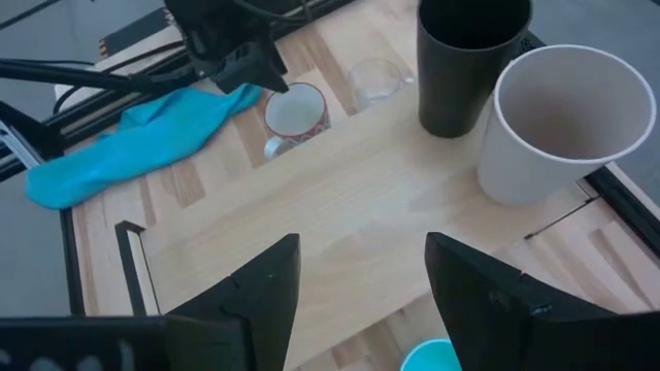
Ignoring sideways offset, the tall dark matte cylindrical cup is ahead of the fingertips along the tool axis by 21 centimeters.
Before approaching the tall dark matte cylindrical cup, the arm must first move 10 centimeters right and 8 centimeters up.
